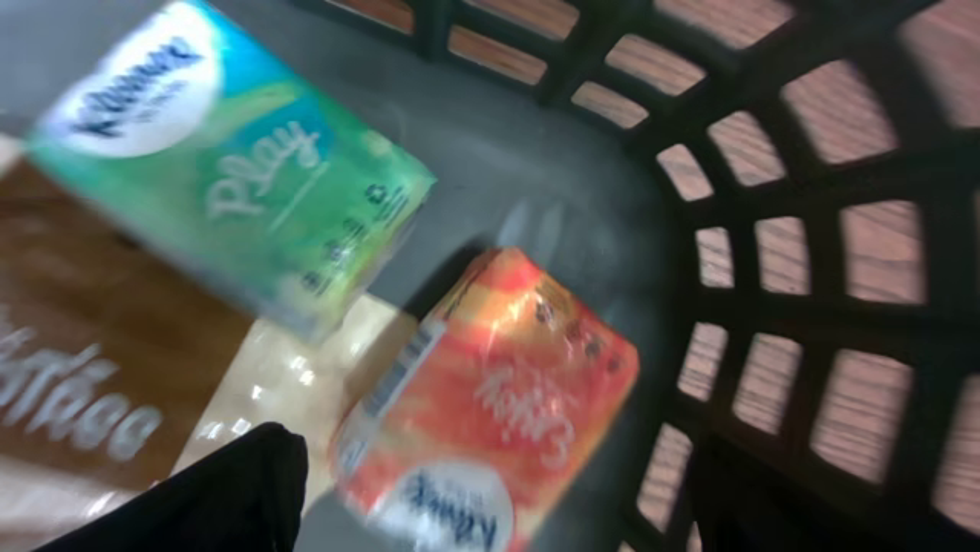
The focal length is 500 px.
(1) If an object sitting exactly at the photo's centre swapped places with the green Kleenex tissue pack near x=230, y=169, which way would that object move, left or right?
1) left
2) right
Solution: 1
(2) Using clock directions with 12 straight ahead, is the green Kleenex tissue pack near x=230, y=169 nearer 3 o'clock or 9 o'clock for someone behind the camera facing the same way?
1) 9 o'clock
2) 3 o'clock
Solution: 1
(3) In pixel coordinates where y counts downward from the top row, which of the orange tissue pack near x=490, y=407 or the green Kleenex tissue pack near x=230, y=169 has the larger y value?
1) the orange tissue pack
2) the green Kleenex tissue pack
Solution: 1
(4) Sliding the brown packet near x=77, y=400 straight sideways in the image until it meets the orange tissue pack near x=490, y=407, which direction would it travel: left or right?
1) left
2) right
Solution: 2
(5) Sweeping your eyes left to right across the picture, which one do you see second, the brown packet near x=77, y=400 or the orange tissue pack near x=490, y=407?
1) the orange tissue pack
2) the brown packet
Solution: 1
